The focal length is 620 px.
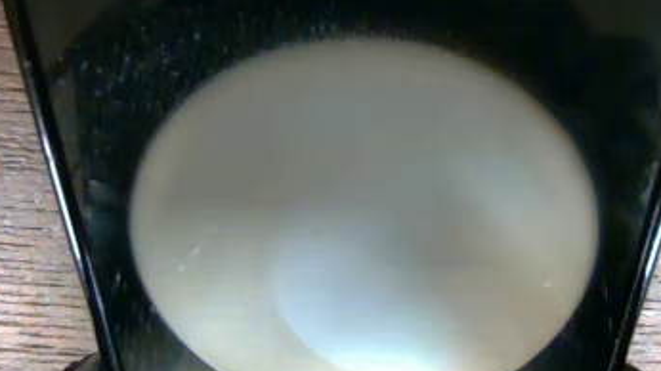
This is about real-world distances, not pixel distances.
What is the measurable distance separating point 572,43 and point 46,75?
59 millimetres

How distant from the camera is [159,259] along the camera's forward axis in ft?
0.261

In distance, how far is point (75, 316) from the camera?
0.384 feet

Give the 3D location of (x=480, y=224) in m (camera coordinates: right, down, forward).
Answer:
(0.018, 0.005, 0.073)

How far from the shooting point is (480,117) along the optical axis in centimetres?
6.8

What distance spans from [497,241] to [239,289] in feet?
0.108

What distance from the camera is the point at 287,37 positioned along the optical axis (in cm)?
6.7

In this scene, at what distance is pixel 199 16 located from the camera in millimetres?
67

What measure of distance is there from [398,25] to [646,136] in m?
0.032

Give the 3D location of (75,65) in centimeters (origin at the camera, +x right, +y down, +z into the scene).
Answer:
(-2.8, -1.3, 7.1)

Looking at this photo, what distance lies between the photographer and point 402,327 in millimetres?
81

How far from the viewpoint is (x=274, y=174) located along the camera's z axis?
7.3cm

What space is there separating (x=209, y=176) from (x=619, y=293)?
0.055 m

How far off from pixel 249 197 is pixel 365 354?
2.7 cm

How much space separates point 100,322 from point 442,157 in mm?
53

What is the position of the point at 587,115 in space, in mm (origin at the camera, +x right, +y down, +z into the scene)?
(29, -8, 69)

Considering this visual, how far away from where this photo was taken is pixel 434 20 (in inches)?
2.56

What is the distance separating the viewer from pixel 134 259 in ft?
0.266
